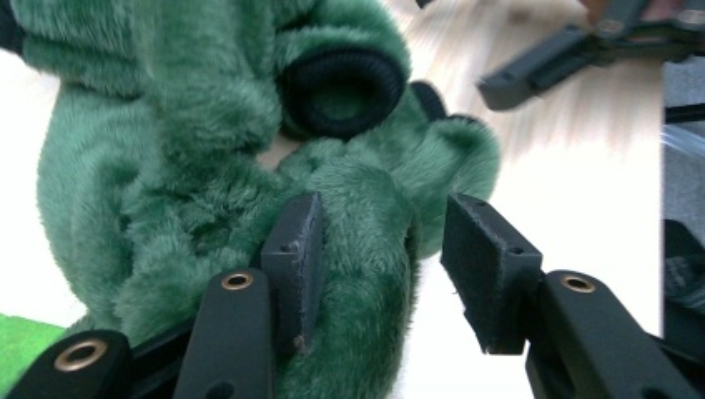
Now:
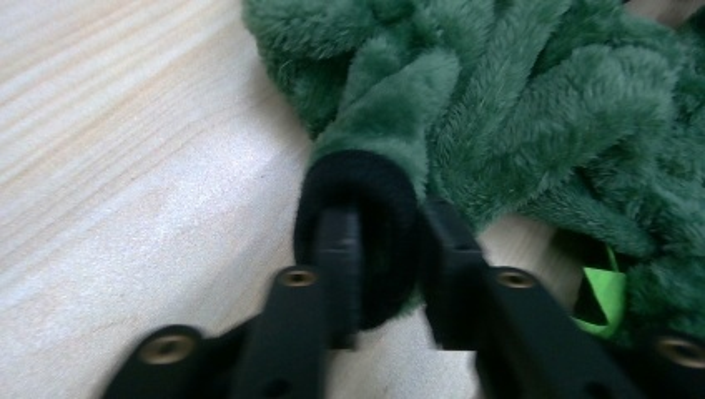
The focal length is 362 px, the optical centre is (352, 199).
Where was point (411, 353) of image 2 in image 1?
out of view
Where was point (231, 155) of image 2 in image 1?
out of view
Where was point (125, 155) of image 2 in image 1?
out of view
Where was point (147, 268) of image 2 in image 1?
out of view
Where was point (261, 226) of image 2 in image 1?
out of view
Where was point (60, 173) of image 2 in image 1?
out of view
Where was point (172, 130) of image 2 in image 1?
out of view
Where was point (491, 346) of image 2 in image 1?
on the gripper
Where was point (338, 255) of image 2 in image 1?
on the gripper
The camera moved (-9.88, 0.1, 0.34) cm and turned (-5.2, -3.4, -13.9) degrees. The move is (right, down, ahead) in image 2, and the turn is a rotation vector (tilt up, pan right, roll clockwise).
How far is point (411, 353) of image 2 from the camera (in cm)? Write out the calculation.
Same point in image 1: out of view, so can't triangulate
Estimated depth ~ 10.9 cm
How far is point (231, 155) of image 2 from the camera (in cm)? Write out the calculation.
Same point in image 1: out of view, so can't triangulate
Estimated depth ~ 11.6 cm
